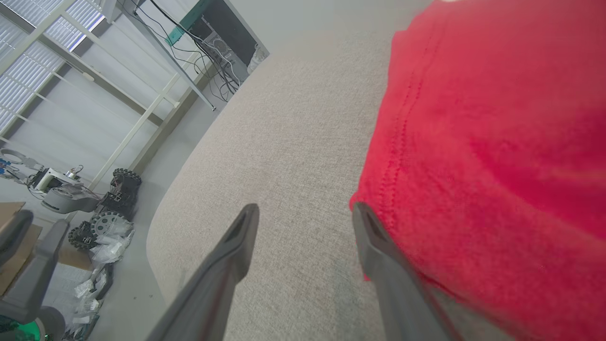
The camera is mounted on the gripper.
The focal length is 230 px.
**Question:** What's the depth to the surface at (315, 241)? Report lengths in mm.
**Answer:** 150 mm

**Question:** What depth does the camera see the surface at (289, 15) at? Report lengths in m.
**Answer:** 0.677 m

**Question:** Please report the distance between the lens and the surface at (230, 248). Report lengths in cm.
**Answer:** 8.0 cm

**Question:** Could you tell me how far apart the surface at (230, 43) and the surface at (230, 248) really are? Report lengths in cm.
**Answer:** 145.5 cm

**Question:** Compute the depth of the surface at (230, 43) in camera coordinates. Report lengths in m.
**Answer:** 1.241 m

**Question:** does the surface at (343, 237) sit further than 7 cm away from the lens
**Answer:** yes

